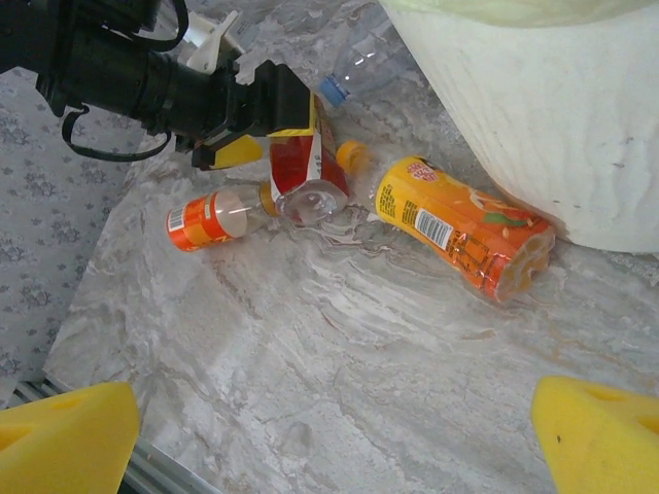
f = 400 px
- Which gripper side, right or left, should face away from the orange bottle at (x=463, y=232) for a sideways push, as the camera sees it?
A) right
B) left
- B) left
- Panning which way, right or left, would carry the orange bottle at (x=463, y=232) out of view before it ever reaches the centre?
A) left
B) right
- A) left
